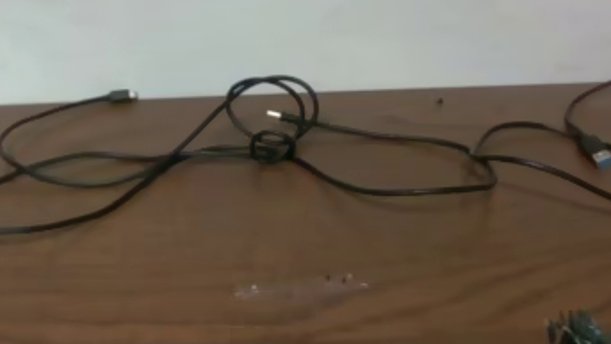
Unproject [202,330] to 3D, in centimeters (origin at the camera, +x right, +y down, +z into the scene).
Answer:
(-6.0, 9.1, 32.8)

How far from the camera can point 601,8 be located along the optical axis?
0.641 metres

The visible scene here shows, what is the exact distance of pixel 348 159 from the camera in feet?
1.649

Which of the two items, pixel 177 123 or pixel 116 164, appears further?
pixel 177 123

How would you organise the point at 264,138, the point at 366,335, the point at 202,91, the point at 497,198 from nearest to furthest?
the point at 366,335 → the point at 497,198 → the point at 264,138 → the point at 202,91

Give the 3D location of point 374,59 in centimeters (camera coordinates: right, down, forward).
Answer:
(7.3, -12.0, 62.9)

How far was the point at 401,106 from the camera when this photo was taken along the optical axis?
602 mm

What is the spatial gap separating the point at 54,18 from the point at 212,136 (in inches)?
7.95

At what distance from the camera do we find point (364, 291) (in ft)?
1.186

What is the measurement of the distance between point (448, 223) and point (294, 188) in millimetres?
118

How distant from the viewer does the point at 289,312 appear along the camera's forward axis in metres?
0.342

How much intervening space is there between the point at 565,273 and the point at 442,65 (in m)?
0.319

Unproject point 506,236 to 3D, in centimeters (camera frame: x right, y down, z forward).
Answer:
(13.8, 4.5, 41.4)

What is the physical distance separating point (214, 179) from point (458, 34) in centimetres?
32.2

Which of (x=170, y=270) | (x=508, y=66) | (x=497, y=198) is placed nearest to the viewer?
(x=170, y=270)

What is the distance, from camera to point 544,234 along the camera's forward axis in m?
0.417

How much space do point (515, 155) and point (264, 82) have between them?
25.6cm

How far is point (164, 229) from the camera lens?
0.410 meters

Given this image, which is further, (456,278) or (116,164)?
(116,164)

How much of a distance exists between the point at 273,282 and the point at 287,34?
0.316m

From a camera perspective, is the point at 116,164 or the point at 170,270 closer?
the point at 170,270

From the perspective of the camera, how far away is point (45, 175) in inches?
18.26

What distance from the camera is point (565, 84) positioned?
66.0 centimetres
